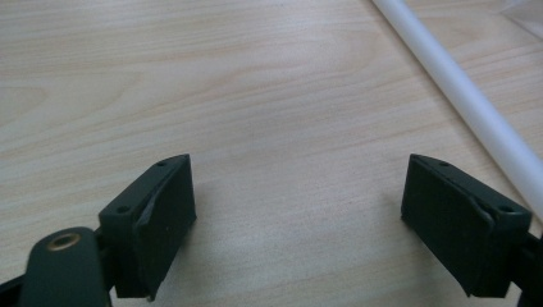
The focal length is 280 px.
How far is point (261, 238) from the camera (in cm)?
10.1
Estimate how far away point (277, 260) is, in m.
0.097
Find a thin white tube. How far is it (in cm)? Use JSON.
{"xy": [518, 160], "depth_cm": 11.6}
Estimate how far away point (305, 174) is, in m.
0.113
